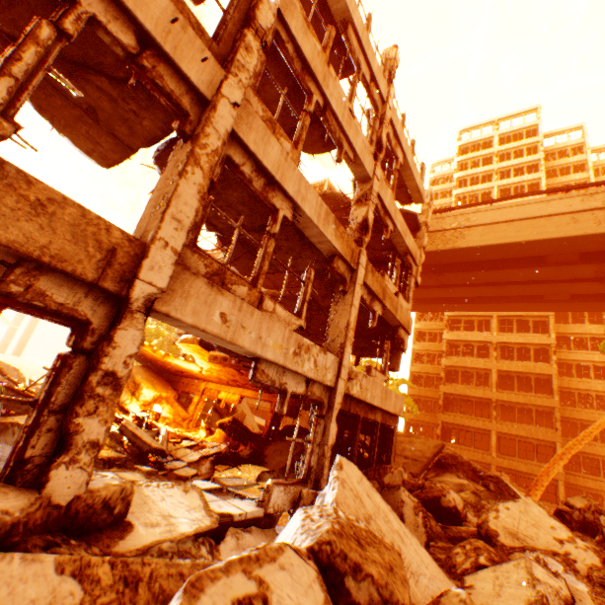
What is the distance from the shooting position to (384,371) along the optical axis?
10.1 metres

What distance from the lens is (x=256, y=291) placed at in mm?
5313

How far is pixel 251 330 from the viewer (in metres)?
5.03

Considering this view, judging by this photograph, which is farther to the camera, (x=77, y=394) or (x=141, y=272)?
(x=141, y=272)

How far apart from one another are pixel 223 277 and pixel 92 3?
10.8 feet

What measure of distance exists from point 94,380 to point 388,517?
4727mm

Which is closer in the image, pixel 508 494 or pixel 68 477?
pixel 68 477

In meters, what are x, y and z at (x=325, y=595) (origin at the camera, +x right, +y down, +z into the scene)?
(0.19, 2.48, 2.70)

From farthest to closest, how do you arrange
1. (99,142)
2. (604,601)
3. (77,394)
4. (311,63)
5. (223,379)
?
(223,379), (311,63), (99,142), (604,601), (77,394)

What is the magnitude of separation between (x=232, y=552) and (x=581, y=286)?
28.7 m

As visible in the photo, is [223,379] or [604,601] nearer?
[604,601]

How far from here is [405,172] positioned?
1272 cm

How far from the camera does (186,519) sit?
4020 millimetres

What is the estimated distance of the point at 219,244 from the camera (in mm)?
21866

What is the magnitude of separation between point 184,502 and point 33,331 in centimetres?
8472

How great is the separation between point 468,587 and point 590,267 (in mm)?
23890

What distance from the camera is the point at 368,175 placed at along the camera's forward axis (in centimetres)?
903

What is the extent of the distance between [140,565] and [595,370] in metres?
48.6

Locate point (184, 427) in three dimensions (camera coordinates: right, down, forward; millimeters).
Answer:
(-5693, 6010, 15233)

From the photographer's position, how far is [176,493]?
4541mm

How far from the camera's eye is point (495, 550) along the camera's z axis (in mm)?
5726

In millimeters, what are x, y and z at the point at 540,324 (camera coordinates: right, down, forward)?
(26257, 2372, 34953)

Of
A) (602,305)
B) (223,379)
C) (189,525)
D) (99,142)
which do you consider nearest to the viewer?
(189,525)
